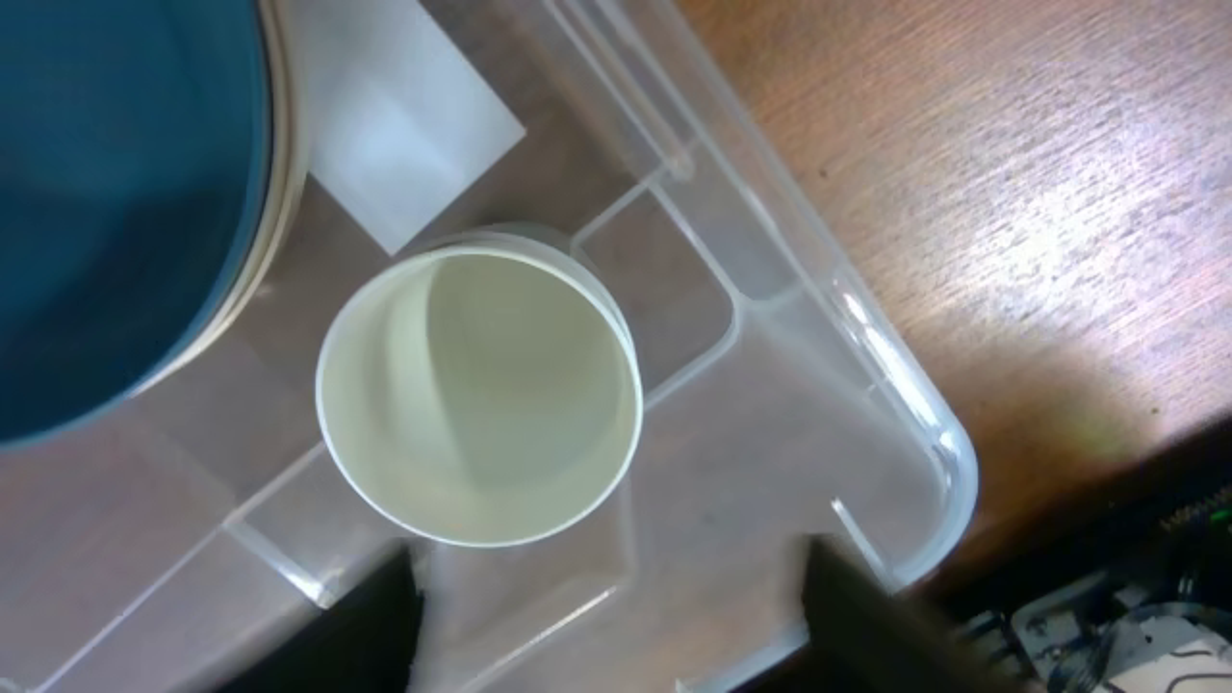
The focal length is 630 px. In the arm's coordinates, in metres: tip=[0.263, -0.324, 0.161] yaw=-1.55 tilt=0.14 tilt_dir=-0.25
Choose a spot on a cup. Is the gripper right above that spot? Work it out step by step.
Cup: at (420, 403)
Where the gripper would land: (600, 299)
Offset right in the picture ≈ -0.054 m
Offset up in the picture ≈ -0.013 m
Picture right, in the arm's axes = (cos(yaw), sin(yaw)) = (cos(-1.55), sin(-1.55)) = (0.021, -1.000)
Picture up, in the arm's axes = (-sin(yaw), cos(yaw)) = (1.000, 0.021)
Move = offset right × picture right + offset up × picture up = -0.054 × (0.021, -1.000) + (-0.013) × (1.000, 0.021) = (-0.014, 0.054) m
Goal = tip + move = (0.263, -0.324) + (-0.014, 0.054) = (0.249, -0.270) m
Distance to move = √((-0.014)² + 0.054²) = 0.056 m
Lined up (within 0.02 m)? 0.056 ≥ 0.02, so no
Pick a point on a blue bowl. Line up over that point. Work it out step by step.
Blue bowl: at (135, 77)
Where the gripper would land: (600, 299)
Offset right in the picture ≈ -0.152 m
Offset up in the picture ≈ 0.080 m
Picture right, in the arm's axes = (cos(yaw), sin(yaw)) = (cos(-1.55), sin(-1.55)) = (0.021, -1.000)
Picture up, in the arm's axes = (-sin(yaw), cos(yaw)) = (1.000, 0.021)
Move = offset right × picture right + offset up × picture up = -0.152 × (0.021, -1.000) + 0.080 × (1.000, 0.021) = (0.077, 0.154) m
Goal = tip + move = (0.263, -0.324) + (0.077, 0.154) = (0.340, -0.170) m
Distance to move = √(0.077² + 0.154²) = 0.172 m
Already lined up (within 0.02 m)? 0.172 ≥ 0.02, so no
